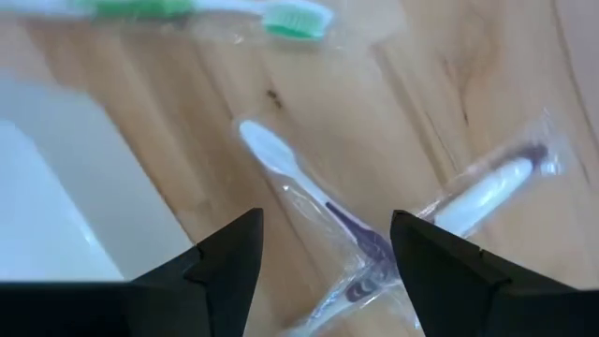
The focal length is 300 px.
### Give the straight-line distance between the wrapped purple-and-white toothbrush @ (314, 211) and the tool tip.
roughly 5.0 cm

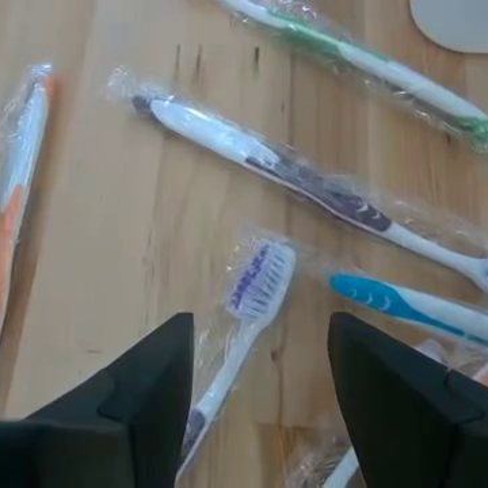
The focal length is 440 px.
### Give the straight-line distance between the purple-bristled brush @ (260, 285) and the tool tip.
roughly 4.5 cm

